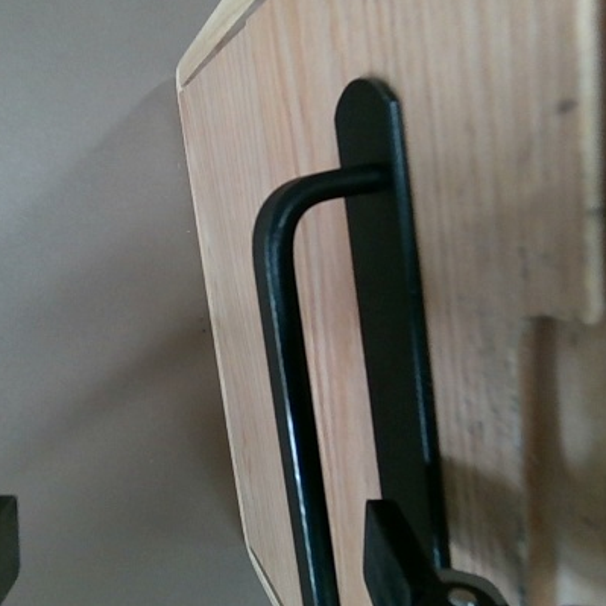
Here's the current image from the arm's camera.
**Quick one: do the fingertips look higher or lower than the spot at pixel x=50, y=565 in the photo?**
Higher.

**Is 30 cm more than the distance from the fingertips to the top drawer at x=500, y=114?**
Yes.

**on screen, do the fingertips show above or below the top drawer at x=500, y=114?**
Below.

